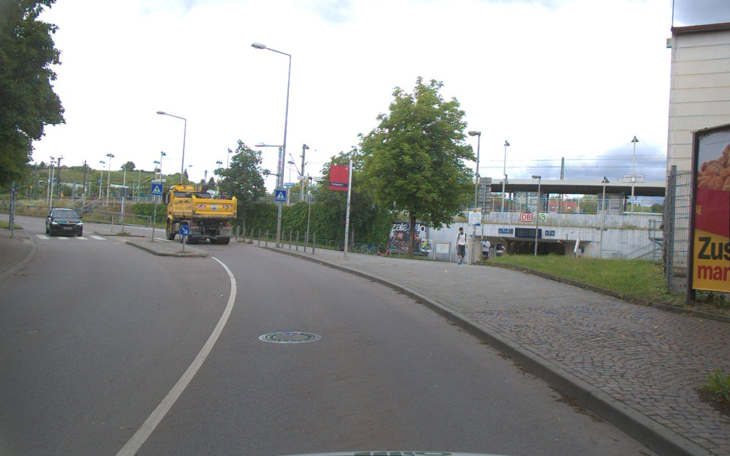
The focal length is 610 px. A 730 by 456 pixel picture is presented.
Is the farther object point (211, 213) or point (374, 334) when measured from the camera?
point (211, 213)

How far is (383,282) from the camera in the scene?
16148mm

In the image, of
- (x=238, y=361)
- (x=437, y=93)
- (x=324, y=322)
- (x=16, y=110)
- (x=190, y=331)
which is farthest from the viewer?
(x=437, y=93)

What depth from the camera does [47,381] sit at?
599 centimetres

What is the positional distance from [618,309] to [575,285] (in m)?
4.63

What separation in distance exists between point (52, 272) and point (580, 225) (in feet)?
135

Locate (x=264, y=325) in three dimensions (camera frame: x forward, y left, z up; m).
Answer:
(9.22, 1.59, -1.44)

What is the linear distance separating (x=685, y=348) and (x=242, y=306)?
7268mm

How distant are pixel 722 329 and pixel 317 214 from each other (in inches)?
2043

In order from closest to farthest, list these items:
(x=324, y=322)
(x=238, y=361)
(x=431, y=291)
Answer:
(x=238, y=361) → (x=324, y=322) → (x=431, y=291)

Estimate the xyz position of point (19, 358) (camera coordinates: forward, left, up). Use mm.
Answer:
(6913, 3953, -1444)

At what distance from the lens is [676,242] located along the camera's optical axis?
1188 centimetres

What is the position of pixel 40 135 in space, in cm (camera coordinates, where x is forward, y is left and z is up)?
(2189, 1180, 303)

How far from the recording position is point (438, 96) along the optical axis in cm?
3862

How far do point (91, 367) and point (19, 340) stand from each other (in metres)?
2.20

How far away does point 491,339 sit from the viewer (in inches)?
325

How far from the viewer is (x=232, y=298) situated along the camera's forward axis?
1241 cm

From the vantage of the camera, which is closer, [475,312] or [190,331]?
[190,331]

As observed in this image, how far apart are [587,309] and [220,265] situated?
1305 cm

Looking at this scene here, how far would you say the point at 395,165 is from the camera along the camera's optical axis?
35921mm

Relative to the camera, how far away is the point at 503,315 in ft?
32.7

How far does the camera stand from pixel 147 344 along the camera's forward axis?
25.6ft

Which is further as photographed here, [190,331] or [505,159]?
[505,159]
